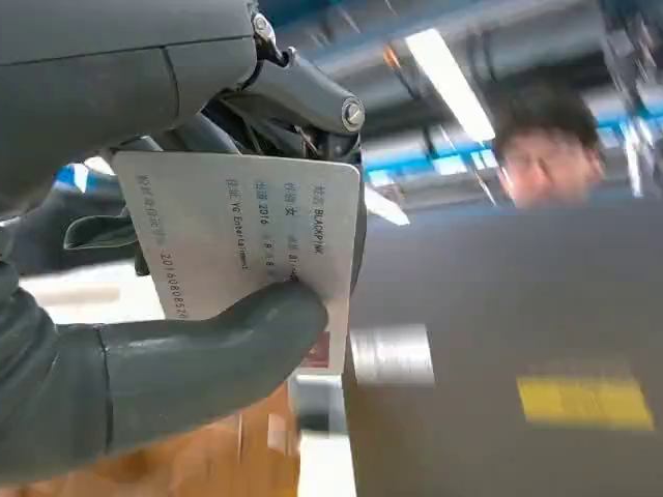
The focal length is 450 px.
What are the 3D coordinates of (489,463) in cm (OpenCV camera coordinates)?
(11.7, 15.9, 32.4)

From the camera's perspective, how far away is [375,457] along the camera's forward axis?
0.363 m

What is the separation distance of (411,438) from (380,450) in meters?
0.030

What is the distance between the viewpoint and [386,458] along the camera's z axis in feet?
1.176

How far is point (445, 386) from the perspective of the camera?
1.119 ft

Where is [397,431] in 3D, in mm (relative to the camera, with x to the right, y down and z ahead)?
(53, 148, 356)

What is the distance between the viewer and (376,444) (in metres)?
0.363

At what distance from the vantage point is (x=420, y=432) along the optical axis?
348 millimetres

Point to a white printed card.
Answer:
(239, 233)

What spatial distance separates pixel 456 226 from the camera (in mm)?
340

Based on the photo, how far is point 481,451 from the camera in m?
0.327

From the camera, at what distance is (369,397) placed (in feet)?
1.200
